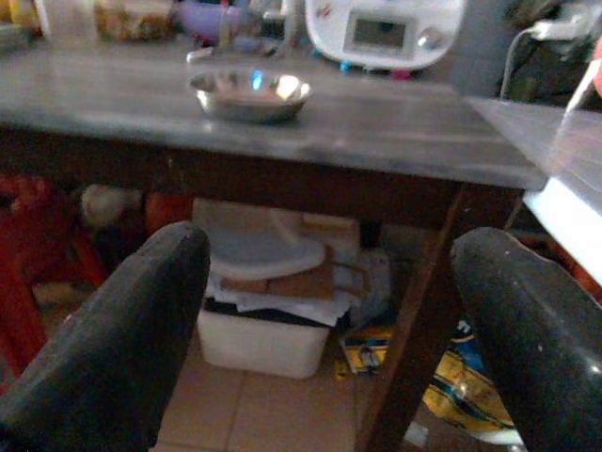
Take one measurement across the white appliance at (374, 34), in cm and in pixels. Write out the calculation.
Real span: about 24.8 cm
Edge pixels: (308, 34), (456, 34)
Span in pixels = 456 - 308 = 148 px
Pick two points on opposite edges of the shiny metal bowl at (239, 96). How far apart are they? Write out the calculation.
Real span: about 10.9 cm
Edge pixels: (198, 96), (308, 96)
Span in pixels = 308 - 198 = 110 px
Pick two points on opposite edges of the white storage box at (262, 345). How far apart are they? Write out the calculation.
Real span: about 27.3 cm
Edge pixels: (201, 336), (321, 354)
Span in pixels = sqrt((321 - 201)^2 + (354 - 336)^2) = 121 px
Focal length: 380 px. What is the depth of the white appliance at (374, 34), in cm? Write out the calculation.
Distance = focal length * real span / span in pixels = 380 * 24.8 / 148 = 63.7 cm
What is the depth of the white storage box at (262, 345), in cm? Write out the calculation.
Distance = focal length * real span / span in pixels = 380 * 27.3 / 121 = 85.7 cm
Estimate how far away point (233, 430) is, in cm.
80.6
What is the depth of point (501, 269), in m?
0.08
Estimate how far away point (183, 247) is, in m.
0.08
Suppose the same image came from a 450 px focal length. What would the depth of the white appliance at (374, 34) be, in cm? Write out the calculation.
Distance = focal length * real span / span in pixels = 450 * 24.8 / 148 = 75.4 cm
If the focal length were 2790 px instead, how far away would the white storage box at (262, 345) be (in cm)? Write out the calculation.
Distance = focal length * real span / span in pixels = 2790 * 27.3 / 121 = 629.5 cm
